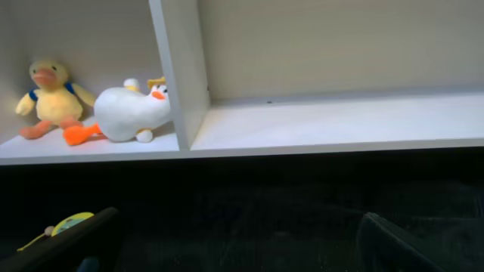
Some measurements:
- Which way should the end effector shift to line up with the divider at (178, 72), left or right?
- left
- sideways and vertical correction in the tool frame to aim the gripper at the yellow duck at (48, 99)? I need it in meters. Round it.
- left by 0.32 m / down by 0.06 m
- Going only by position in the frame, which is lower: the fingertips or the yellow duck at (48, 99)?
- the fingertips
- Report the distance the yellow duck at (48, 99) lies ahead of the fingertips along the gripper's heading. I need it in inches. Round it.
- roughly 12 in
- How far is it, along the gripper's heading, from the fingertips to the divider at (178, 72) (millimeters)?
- roughly 225 mm
